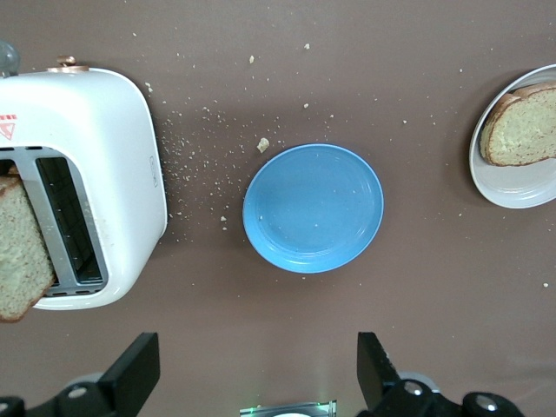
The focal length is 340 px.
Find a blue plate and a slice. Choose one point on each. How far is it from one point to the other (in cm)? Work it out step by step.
Blue plate: at (314, 204), depth ≈ 48.5 cm
Slice: at (518, 136), depth ≈ 44.5 cm
Difference across the image ≈ 28.3 cm
Depth difference = 48.5 − 44.5 = 4.0 cm
Total distance = √(difference across the image² + depth difference²) = √(28.3² + 4.0²) = 28.6 cm
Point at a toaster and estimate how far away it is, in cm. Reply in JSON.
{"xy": [78, 132], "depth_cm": 27.1}
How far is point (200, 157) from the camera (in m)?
0.45
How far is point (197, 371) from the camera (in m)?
0.61
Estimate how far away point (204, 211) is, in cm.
48.1
